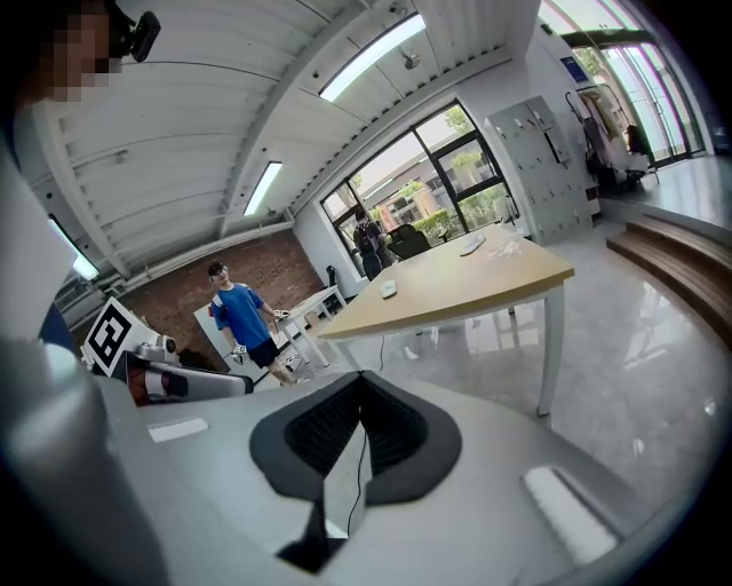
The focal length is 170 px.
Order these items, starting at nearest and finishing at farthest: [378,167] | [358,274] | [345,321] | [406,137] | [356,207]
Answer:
1. [345,321]
2. [406,137]
3. [378,167]
4. [356,207]
5. [358,274]

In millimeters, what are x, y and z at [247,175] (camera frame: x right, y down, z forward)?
(-1671, -1599, 1930)

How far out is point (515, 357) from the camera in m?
0.81

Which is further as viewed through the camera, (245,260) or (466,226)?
(245,260)

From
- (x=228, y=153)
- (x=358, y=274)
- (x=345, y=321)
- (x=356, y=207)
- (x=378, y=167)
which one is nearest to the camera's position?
(x=345, y=321)

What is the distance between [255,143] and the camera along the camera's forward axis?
4.344 ft

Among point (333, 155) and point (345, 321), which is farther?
point (333, 155)

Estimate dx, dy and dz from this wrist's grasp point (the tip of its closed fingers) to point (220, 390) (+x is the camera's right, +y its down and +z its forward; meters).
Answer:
(-0.121, 0.039, 0.006)

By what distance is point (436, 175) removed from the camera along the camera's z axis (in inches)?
100.48

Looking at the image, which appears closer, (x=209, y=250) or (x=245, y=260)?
(x=209, y=250)

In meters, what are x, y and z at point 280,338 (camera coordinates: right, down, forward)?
(-1.755, 1.070, 3.334)

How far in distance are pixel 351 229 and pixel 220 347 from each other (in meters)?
3.38

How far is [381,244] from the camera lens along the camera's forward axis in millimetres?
2785

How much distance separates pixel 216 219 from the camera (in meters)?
2.39

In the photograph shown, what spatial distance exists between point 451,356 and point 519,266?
953 millimetres

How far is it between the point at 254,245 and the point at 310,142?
2.48 meters

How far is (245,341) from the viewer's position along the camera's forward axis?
1.49m

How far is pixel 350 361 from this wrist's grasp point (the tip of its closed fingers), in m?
0.81

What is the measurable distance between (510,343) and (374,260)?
2.26m

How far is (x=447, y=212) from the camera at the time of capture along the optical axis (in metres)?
2.76

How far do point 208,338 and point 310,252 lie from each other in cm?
304.5

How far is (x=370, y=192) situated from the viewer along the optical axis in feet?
10.70

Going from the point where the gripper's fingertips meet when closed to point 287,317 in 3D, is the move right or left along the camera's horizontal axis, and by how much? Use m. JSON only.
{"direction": "left", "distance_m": 0.880}

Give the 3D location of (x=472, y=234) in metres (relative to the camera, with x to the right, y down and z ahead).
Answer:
(0.753, -0.369, 1.052)

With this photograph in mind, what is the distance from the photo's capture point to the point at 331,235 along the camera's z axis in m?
3.81

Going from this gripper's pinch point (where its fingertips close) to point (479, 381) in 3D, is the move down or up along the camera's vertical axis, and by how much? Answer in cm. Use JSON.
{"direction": "down", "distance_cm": 50.9}

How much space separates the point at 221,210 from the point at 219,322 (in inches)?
81.75
